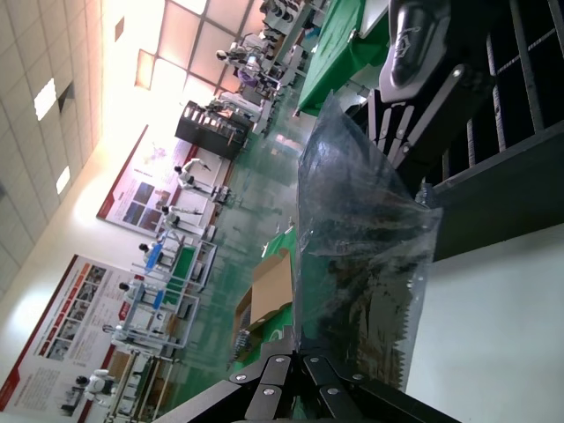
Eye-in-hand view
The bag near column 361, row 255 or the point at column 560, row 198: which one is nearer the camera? bag near column 361, row 255
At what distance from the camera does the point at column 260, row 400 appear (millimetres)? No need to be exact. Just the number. 127
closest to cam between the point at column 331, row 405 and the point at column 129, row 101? point at column 331, row 405
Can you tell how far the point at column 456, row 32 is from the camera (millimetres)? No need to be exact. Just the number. 194
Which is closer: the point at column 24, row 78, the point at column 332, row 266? point at column 332, row 266
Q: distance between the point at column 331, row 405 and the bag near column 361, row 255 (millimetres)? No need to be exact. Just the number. 93
